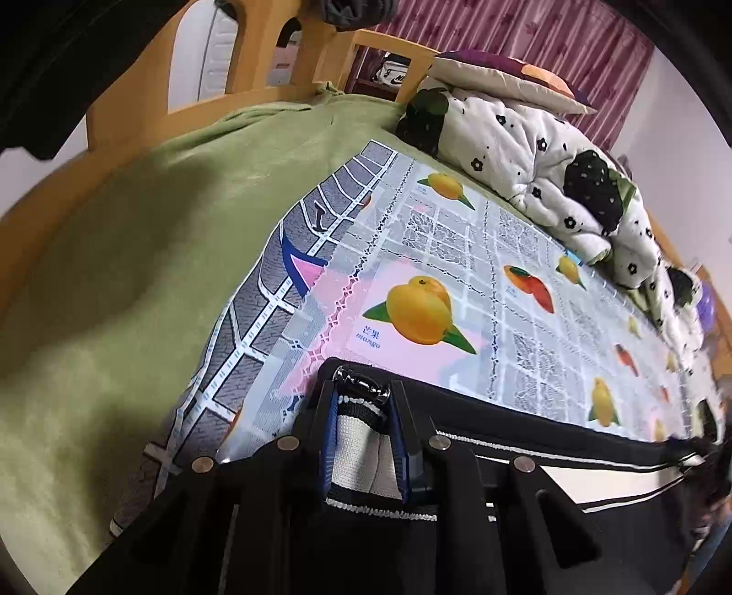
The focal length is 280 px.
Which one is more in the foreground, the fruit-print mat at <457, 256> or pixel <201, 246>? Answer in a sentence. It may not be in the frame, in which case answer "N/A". Looking at the fruit-print mat at <457, 256> and pixel <201, 246>, what sits nearer the lens is pixel <201, 246>.
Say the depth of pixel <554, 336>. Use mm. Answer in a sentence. The distance between the lens and pixel <554, 336> is 241 mm.
